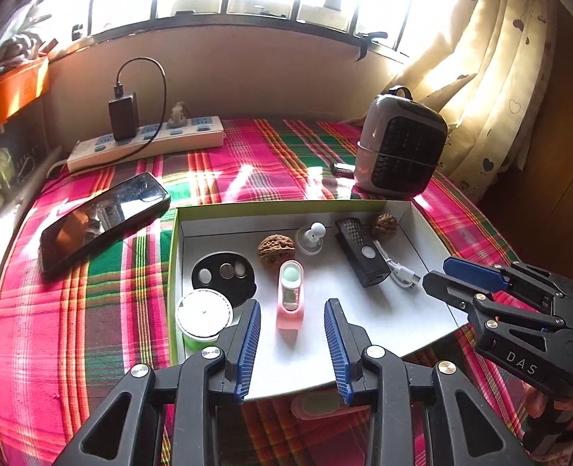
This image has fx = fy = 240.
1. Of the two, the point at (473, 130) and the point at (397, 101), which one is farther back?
Comparing the point at (397, 101) and the point at (473, 130), the more distant object is the point at (473, 130).
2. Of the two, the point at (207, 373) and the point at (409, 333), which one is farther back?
Comparing the point at (409, 333) and the point at (207, 373), the more distant object is the point at (409, 333).
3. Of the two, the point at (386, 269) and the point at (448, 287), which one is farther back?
Comparing the point at (448, 287) and the point at (386, 269), the more distant object is the point at (386, 269).
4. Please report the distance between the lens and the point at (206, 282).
The point at (206, 282) is at a depth of 156 mm.
